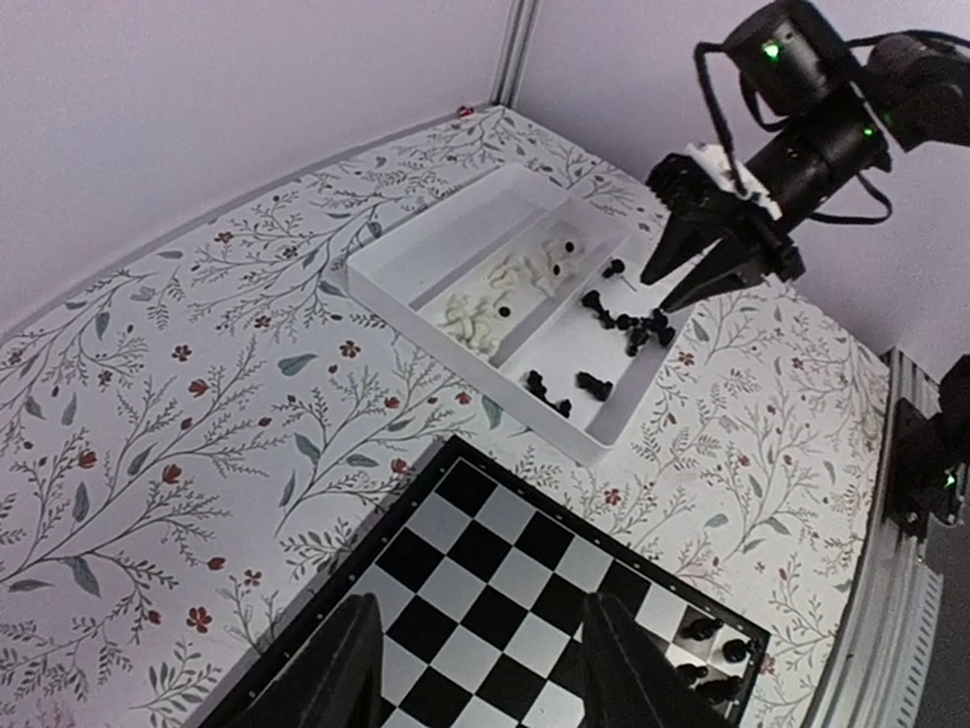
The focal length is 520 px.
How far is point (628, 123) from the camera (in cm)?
69.1
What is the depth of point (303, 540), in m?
0.307
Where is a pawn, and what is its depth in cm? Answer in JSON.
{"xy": [702, 628], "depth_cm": 29.5}
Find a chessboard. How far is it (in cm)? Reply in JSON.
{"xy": [479, 569], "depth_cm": 30.3}
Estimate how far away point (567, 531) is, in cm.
33.0
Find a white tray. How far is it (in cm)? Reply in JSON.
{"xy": [405, 273], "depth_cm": 46.6}
